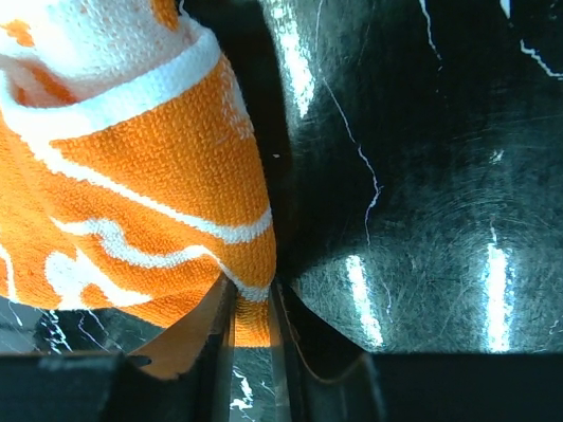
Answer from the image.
> Compute the distance from the fingertips to the cloth at (88, 176). Roughly is fine. Tell me briefly.
Around 0.07 m to the cloth at (88, 176).
